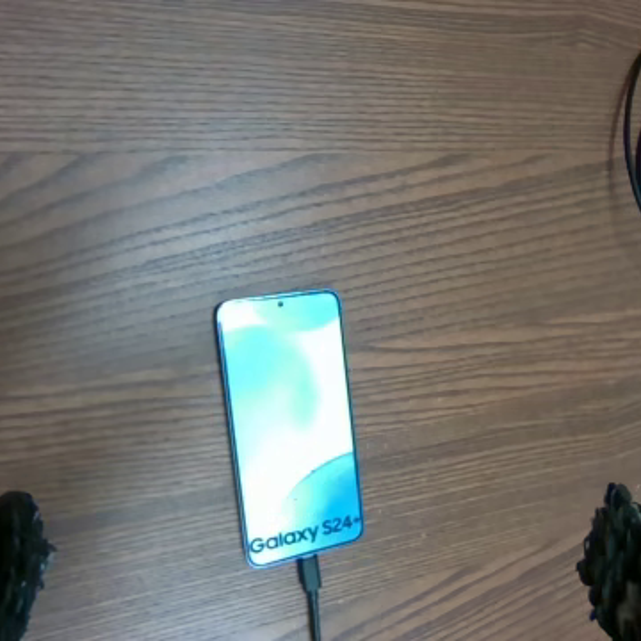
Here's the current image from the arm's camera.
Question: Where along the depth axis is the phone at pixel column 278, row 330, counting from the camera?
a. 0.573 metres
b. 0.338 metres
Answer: b. 0.338 metres

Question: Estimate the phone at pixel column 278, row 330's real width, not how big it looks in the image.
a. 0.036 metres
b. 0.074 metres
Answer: b. 0.074 metres

